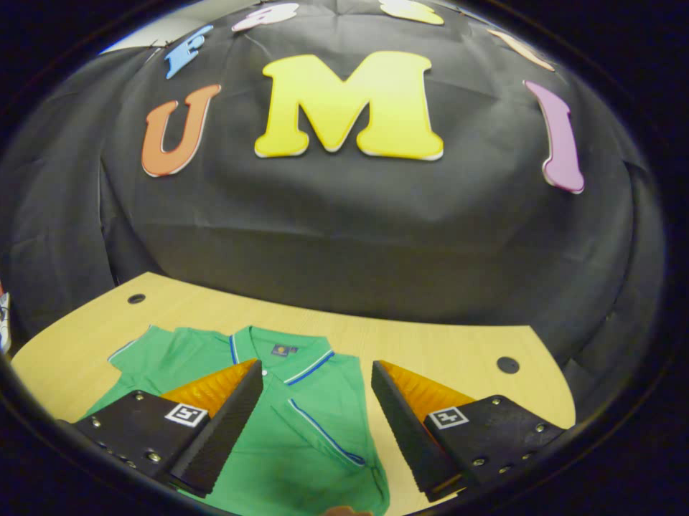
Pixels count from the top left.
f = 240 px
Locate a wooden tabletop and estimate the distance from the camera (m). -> 448,344, 0.387 metres
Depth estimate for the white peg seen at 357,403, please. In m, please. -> I don't see the white peg anywhere in the frame.
